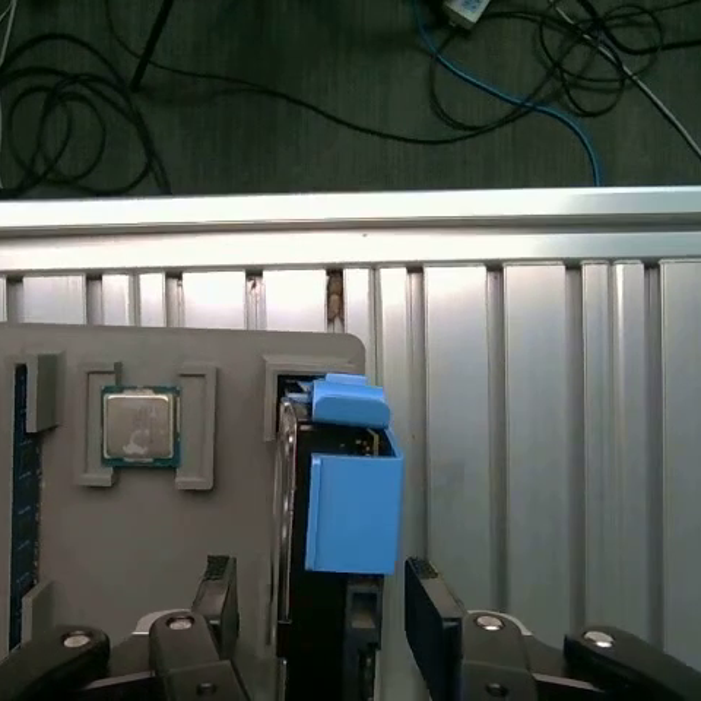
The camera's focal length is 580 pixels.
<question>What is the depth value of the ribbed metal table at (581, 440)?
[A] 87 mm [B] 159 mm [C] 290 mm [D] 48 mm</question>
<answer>C</answer>
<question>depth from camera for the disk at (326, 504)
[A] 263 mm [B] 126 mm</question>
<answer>B</answer>
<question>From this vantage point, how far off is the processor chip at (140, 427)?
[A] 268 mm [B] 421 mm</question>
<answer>A</answer>
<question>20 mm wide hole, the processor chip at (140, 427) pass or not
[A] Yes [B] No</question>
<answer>B</answer>
